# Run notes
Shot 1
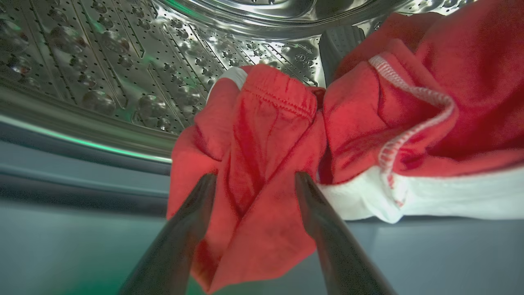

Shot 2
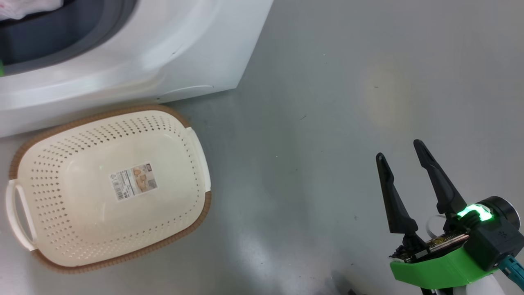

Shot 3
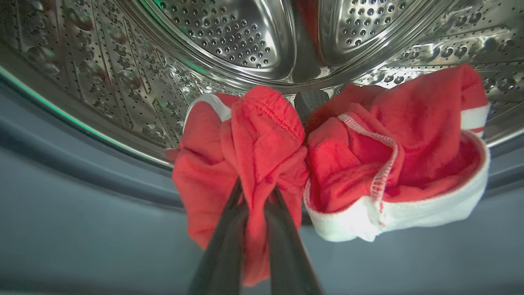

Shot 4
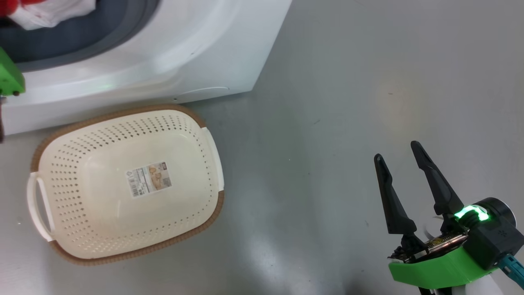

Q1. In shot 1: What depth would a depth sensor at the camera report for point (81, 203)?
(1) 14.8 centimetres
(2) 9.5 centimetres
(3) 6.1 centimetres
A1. (2) 9.5 centimetres

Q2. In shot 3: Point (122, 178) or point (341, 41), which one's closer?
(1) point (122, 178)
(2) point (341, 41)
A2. (1) point (122, 178)

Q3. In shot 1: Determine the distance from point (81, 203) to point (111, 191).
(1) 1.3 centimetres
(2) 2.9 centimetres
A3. (1) 1.3 centimetres

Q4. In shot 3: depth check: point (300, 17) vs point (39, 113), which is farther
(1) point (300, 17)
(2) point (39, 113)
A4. (1) point (300, 17)

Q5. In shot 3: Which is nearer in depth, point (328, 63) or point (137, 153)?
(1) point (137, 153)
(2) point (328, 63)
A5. (1) point (137, 153)

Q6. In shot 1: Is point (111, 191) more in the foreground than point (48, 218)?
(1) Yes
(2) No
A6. (2) No

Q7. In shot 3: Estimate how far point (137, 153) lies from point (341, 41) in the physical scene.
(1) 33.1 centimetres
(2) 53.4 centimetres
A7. (1) 33.1 centimetres

